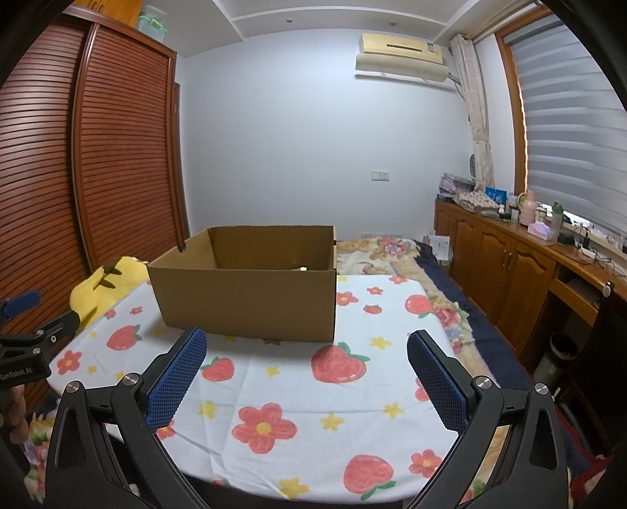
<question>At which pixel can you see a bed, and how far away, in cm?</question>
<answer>(x=392, y=250), 142.8 cm</answer>
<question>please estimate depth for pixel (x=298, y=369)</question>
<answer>Around 30.5 cm.</answer>
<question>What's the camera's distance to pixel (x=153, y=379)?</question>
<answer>Looks like 6.3 cm.</answer>
